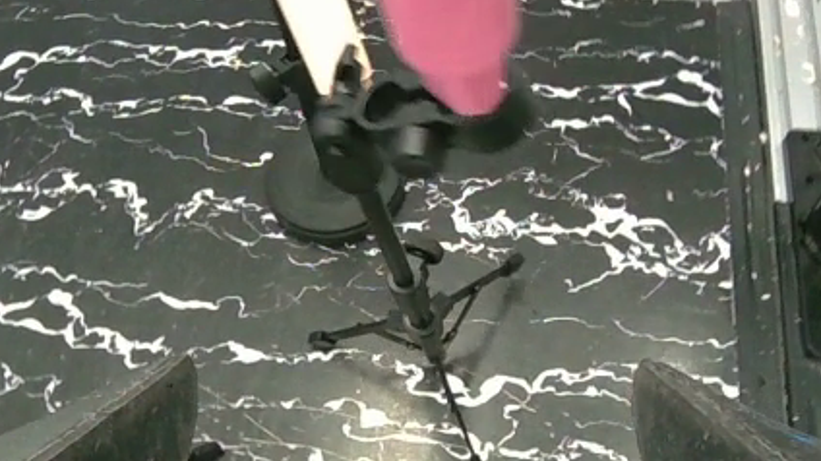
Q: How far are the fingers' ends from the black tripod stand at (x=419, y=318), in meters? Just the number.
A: 0.342
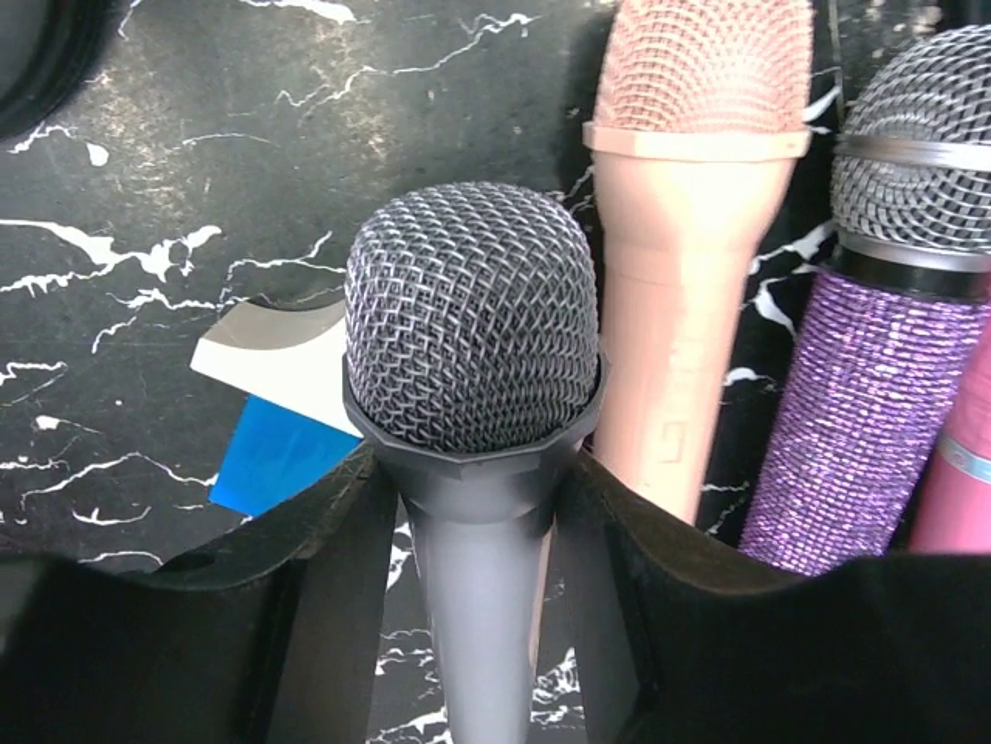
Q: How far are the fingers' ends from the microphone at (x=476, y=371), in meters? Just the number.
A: 0.048
